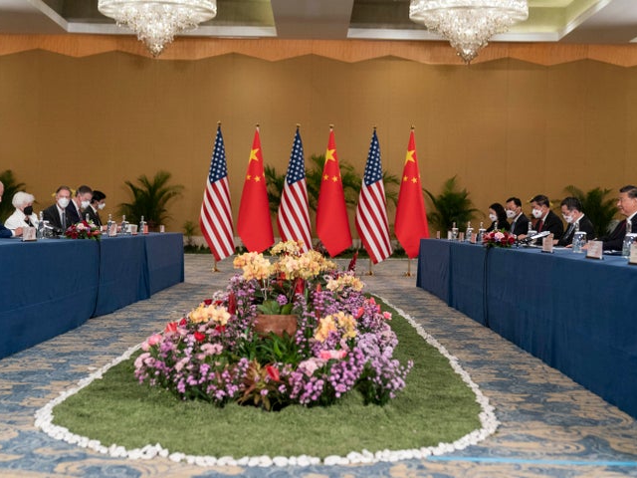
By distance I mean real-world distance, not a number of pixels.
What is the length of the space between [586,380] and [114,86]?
13577 mm

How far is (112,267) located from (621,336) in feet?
16.9

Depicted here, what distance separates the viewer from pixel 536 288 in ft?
17.0

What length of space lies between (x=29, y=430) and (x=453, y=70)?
14.0 m

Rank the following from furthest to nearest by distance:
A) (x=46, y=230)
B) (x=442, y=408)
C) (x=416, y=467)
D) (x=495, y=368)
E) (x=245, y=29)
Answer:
(x=245, y=29) → (x=46, y=230) → (x=495, y=368) → (x=442, y=408) → (x=416, y=467)

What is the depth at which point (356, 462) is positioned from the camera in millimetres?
2740

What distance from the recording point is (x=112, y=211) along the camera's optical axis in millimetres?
15538

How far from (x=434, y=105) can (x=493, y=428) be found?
43.0 feet

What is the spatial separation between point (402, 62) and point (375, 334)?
40.0 feet

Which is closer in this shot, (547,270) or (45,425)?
(45,425)

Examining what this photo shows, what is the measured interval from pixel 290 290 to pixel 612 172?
13092mm

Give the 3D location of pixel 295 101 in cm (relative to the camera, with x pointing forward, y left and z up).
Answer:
(1568, 52, 306)

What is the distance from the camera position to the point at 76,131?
15.6 metres

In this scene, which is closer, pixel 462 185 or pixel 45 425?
pixel 45 425

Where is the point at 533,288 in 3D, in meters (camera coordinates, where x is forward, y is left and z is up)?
(5.26, -1.59, -0.36)

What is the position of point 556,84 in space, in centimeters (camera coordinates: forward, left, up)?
(1558, -521, 339)

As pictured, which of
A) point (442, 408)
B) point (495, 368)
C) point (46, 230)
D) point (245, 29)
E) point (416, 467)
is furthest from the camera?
point (245, 29)

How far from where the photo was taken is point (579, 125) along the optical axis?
1559cm

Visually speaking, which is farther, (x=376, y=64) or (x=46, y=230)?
(x=376, y=64)

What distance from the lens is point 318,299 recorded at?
434cm

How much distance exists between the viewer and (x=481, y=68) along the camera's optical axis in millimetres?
15621

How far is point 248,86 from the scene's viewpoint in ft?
51.5

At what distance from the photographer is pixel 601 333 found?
395cm
